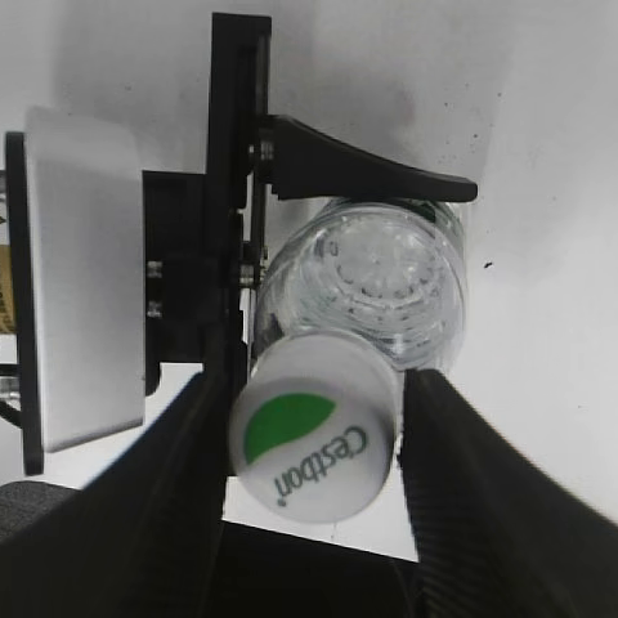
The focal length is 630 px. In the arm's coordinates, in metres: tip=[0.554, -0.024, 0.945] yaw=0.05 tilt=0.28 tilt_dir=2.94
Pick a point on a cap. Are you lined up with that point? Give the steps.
Cap: at (314, 444)
Going straight down, the gripper lands at: (317, 417)
Offset right in the image ≈ 0.002 m
Offset up in the image ≈ 0.000 m
Image right, in the arm's axes = (cos(yaw), sin(yaw)) = (cos(0.05), sin(0.05)) = (0.999, 0.050)
Image up, in the arm's axes = (-sin(yaw), cos(yaw)) = (-0.050, 0.999)
Move = offset right * image right + offset up * image up = 0.002 * (0.999, 0.050) + 0.000 * (-0.050, 0.999) = (0.002, 0.000) m
Target = tip + move = (0.554, -0.024) + (0.002, 0.000) = (0.556, -0.024) m
Length of the move = sqrt(0.002^2 + 0.000^2) = 0.002 m
Lined up (within 0.02 m)? 0.002 < 0.02, so yes
